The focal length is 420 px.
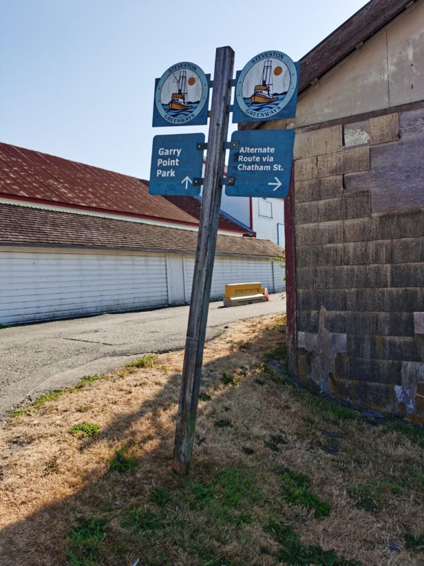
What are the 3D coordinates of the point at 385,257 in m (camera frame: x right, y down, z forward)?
(2.35, -0.35, 5.67)

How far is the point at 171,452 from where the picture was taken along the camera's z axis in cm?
404

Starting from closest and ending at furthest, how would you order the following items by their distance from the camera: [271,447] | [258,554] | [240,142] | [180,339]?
[258,554]
[240,142]
[271,447]
[180,339]

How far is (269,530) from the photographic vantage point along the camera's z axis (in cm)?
324

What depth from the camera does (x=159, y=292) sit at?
689 inches

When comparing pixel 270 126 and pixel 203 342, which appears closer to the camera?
pixel 203 342

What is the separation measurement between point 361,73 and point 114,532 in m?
6.24

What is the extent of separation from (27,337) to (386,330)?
24.3ft

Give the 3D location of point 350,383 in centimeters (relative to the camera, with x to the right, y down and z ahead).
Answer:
(196, 142, 591)

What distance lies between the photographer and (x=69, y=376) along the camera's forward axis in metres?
5.84

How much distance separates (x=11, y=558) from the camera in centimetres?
262

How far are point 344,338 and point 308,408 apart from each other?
3.73ft

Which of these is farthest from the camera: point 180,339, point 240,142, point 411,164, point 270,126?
point 180,339

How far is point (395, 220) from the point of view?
562 cm

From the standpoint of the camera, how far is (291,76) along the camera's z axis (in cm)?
359

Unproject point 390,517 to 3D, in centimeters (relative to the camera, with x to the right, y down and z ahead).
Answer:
(155, 203, 363)

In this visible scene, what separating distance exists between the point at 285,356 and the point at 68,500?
4.48m

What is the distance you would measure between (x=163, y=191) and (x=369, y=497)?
340 cm

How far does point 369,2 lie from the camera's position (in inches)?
224

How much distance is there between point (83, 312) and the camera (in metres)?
14.5

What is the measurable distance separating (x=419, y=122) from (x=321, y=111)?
1.36 m

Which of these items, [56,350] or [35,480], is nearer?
[35,480]
